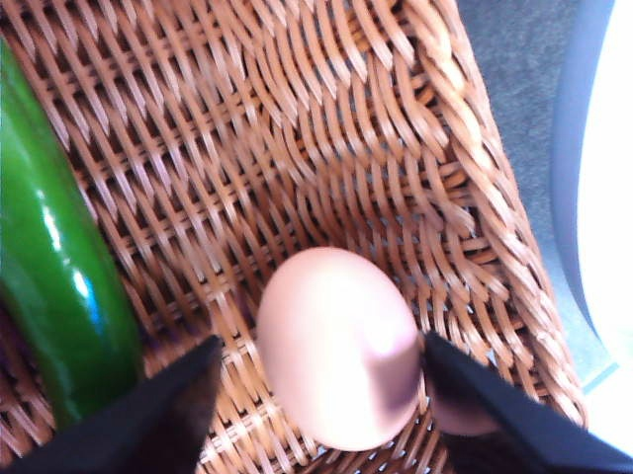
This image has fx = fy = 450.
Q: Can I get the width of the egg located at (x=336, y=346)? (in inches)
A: A gripper closing on the egg located at (x=336, y=346) needs an opening of about 1.7 inches.
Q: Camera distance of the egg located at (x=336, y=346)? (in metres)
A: The range from the camera to the egg located at (x=336, y=346) is 0.112 metres.
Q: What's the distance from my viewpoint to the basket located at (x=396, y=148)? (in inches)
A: The depth of the basket located at (x=396, y=148) is 4.6 inches.
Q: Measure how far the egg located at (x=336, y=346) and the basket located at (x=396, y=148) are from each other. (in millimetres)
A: The egg located at (x=336, y=346) and the basket located at (x=396, y=148) are 53 millimetres apart.
